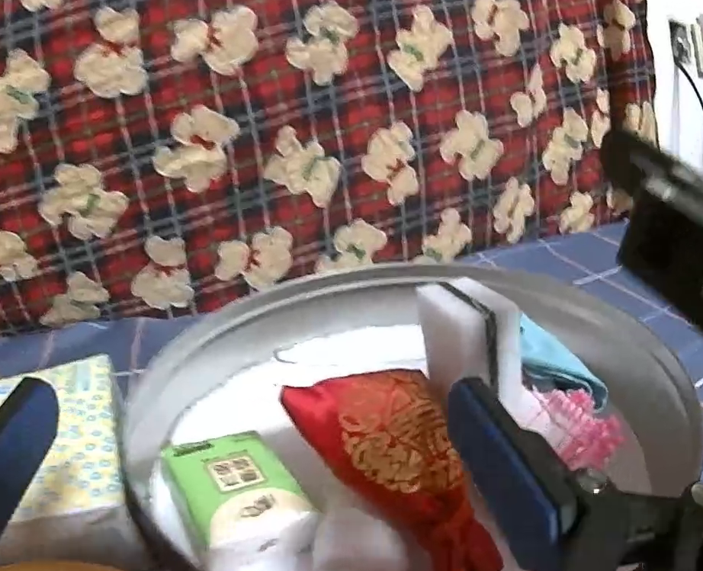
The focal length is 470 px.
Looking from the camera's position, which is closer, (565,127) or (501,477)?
(501,477)

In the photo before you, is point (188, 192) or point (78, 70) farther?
point (188, 192)

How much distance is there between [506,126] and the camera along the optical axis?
1.567ft

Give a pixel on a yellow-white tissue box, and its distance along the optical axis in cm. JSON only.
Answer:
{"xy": [73, 450], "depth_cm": 17.1}

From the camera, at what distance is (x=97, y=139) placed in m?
0.331

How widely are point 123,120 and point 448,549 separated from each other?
0.373m

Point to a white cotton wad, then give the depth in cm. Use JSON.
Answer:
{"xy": [355, 550], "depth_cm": 15.9}

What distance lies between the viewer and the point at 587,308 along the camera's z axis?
0.869 ft

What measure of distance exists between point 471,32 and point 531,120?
4.85 inches

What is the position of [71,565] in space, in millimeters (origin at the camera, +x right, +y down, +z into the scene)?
(-87, 99, 116)

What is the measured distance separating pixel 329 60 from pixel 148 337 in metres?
0.297

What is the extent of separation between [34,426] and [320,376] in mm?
237

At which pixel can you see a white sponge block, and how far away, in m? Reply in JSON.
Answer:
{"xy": [463, 329], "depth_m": 0.182}

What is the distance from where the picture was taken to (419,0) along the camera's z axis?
40.5cm

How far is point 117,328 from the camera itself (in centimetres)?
38.7

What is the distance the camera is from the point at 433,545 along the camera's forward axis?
15.7cm

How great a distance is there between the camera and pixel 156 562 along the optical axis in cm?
16.9

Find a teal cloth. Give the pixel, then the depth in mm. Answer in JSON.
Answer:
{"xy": [561, 360], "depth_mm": 225}

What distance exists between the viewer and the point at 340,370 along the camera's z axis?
0.318m

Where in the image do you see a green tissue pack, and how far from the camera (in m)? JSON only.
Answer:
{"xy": [234, 482], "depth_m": 0.186}

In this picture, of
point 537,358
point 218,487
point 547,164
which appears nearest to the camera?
point 218,487

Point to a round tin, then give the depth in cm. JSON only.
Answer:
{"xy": [188, 338], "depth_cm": 25.2}

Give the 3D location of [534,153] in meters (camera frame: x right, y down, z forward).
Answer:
(0.221, -0.147, 0.505)
